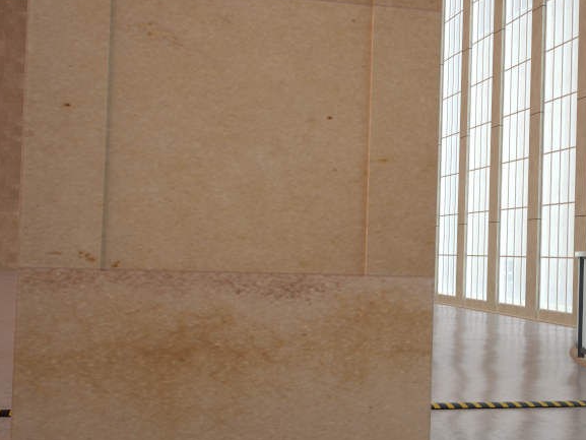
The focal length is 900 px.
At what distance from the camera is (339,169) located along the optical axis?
22.3ft

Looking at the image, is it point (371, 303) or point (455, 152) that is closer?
point (371, 303)

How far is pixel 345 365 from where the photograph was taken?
673 centimetres

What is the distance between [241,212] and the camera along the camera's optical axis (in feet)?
21.8

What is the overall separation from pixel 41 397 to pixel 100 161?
1.68m

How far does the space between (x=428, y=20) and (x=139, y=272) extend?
2.90 metres

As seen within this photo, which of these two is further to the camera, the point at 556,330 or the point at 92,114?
the point at 556,330

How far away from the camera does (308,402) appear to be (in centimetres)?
667

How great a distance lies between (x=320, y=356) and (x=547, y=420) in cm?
335

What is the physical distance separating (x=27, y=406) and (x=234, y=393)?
4.61 feet

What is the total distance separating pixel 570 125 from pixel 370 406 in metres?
22.1

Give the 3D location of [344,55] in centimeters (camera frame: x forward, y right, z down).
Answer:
(683, 40, -125)

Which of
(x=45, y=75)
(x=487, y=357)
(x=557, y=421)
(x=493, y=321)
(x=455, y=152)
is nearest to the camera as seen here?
(x=45, y=75)

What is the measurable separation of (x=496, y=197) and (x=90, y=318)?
27.2 meters

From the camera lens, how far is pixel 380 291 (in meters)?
6.79

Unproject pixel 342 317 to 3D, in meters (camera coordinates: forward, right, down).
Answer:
(6.73, 0.38, 0.73)

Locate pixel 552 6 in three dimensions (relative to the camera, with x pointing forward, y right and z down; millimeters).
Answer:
(28486, 8385, -6891)

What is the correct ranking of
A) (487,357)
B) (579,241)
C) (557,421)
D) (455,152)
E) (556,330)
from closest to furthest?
1. (557,421)
2. (487,357)
3. (556,330)
4. (579,241)
5. (455,152)

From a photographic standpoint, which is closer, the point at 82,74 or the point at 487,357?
the point at 82,74

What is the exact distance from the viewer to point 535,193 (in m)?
28.9

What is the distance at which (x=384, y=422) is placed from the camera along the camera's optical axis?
6.77 meters

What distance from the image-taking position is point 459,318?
23.5 metres

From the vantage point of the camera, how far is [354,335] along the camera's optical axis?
6.75 m
